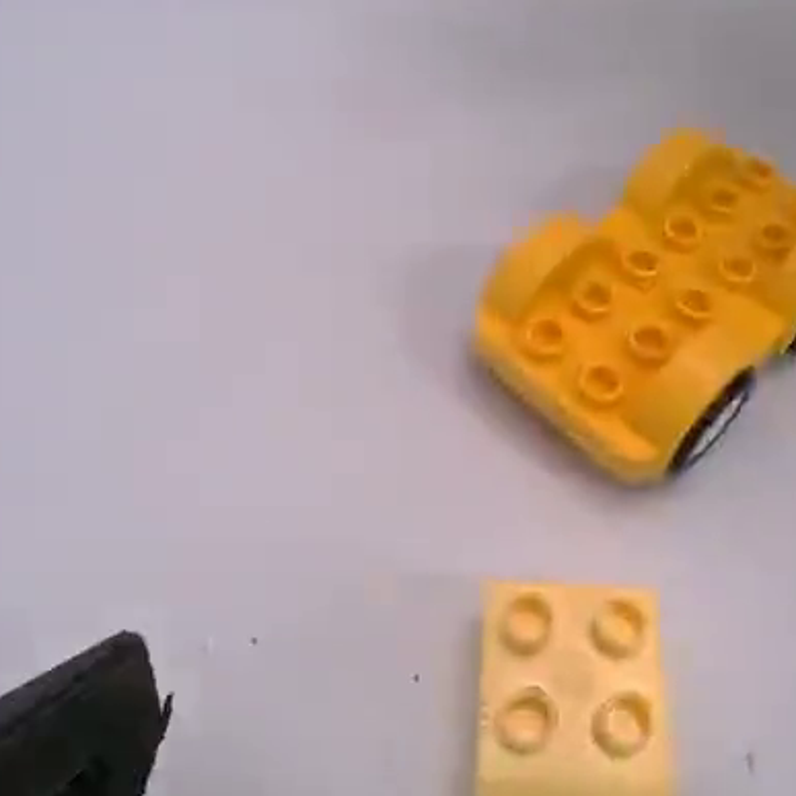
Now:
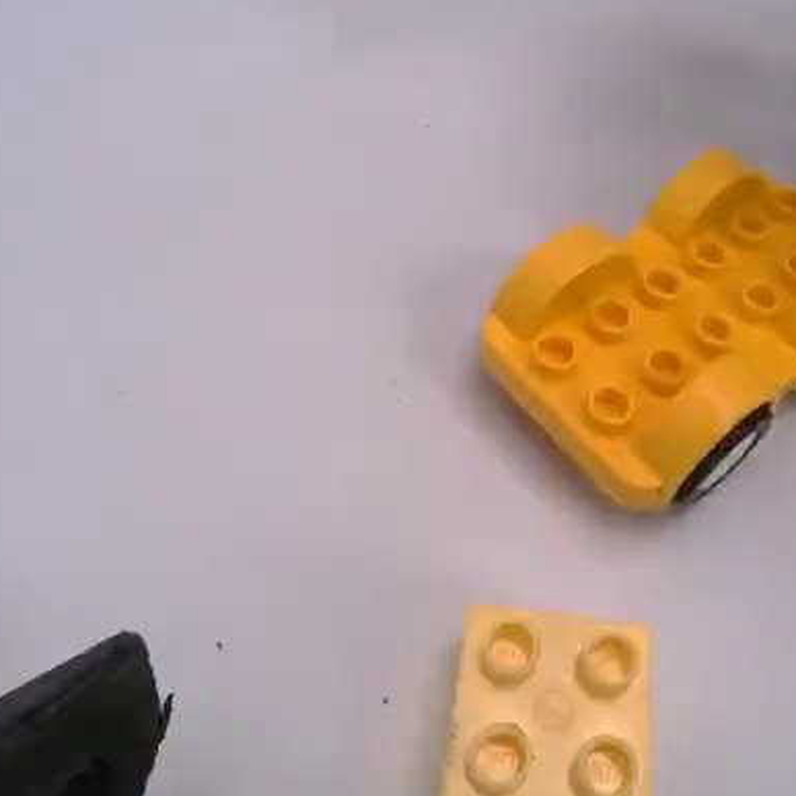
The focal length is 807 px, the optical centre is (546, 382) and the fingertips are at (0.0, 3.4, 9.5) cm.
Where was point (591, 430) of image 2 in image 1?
[585, 408]
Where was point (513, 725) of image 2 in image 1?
[536, 688]
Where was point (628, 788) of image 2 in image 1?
[647, 737]
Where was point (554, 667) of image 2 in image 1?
[569, 633]
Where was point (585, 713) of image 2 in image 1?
[602, 673]
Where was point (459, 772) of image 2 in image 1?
[491, 735]
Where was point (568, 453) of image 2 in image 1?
[564, 432]
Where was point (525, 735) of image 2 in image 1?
[549, 697]
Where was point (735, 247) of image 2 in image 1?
[708, 222]
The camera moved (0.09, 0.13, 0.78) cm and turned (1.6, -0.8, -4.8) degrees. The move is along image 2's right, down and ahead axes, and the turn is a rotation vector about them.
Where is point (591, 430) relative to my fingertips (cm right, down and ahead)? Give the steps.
Match in image 1: (585, 408)
Lens distortion: small
With the camera's turn undone = (585, 408) rotated by (-1.6, 0.8, 4.8) degrees = (593, 434)
Disparity in y = 434 - 430 = 4 px, too small to triangulate
Depth ~ 15.8 cm
Right of the camera = (x - centre x) * depth / focal length = (591 - 546) * 15.8 / 807 = 0.9 cm
Down from the camera = (y - centre y) * depth / focal length = (430 - 382) * 15.8 / 807 = 0.9 cm
Offset = (right, down, depth) - fingertips = (0.9, 0.9, 15.8) - (0.0, 3.4, 9.5) = (0.9, -2.5, 6.3) cm
Would the fingertips close on that exact spot? no
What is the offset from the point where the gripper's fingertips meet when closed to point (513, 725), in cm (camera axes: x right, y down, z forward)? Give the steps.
Match in image 1: (536, 688)
Lens distortion: small
With the camera's turn undone = (536, 688) rotated by (-1.6, 0.8, 4.8) degrees = (520, 712)
Disparity in y = 712 - 725 = -13 px
Pixels from centre = 712 - 382 = 330 px
Depth = (focal length * move down - pixels from centre * move ahead) / disparity = (807 * 0.13 - 330 * 0.78) / (-13) = (104.91 - 257.4) / (-13) = -152.49 / (-13) = 11.7 cm
Right of the camera = (x - centre x) * depth / focal length = (513 - 546) * 11.7 / 807 = -0.5 cm
Down from the camera = (y - centre y) * depth / focal length = (725 - 382) * 11.7 / 807 = 5.0 cm
Offset = (right, down, depth) - fingertips = (-0.5, 5.0, 11.7) - (0.0, 3.4, 9.5) = (-0.5, 1.6, 2.2) cm
Would the fingertips close on that exact spot? no
